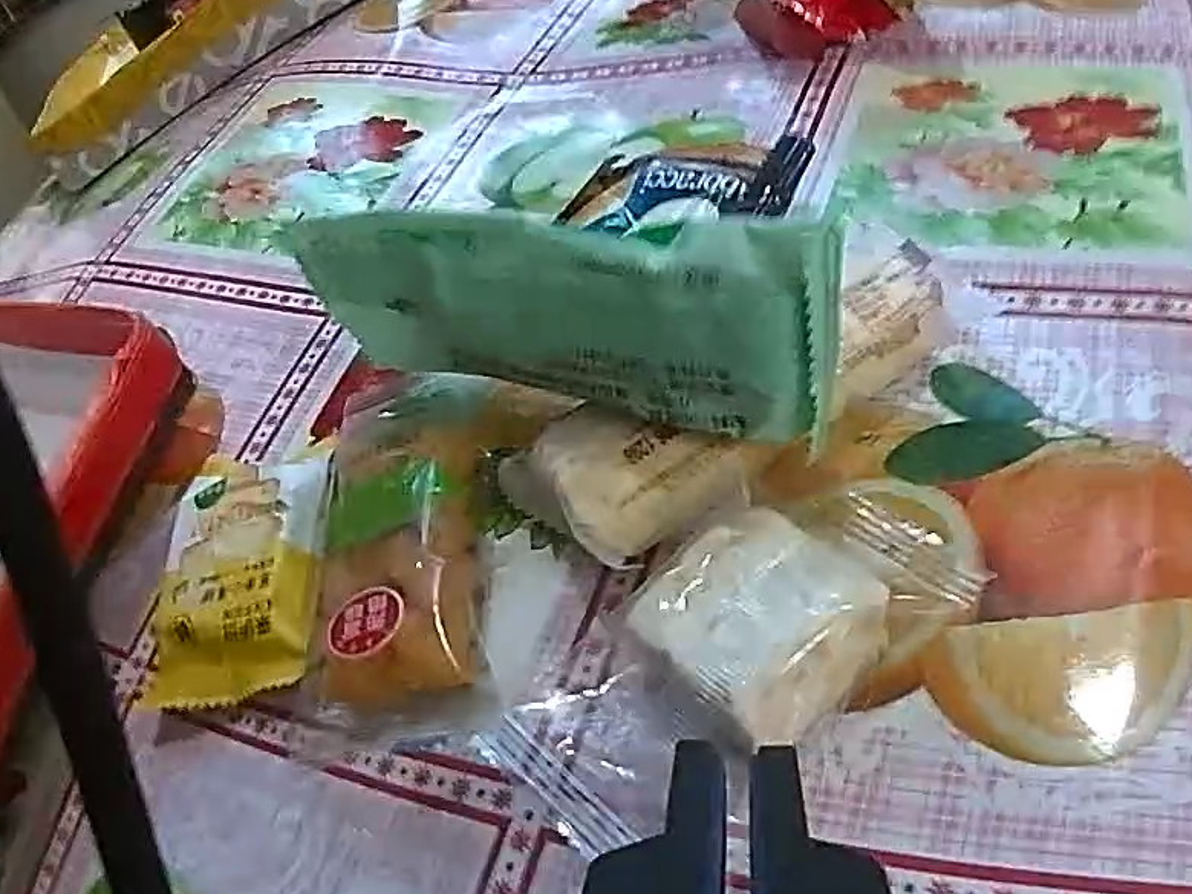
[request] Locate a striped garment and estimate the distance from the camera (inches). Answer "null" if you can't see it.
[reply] null
[request] With the gripper opened to 0.6 inches, will the pale wrapped cake @ [762, 625] fit between the fingers? Answer "null" if you can't see it.
[reply] No
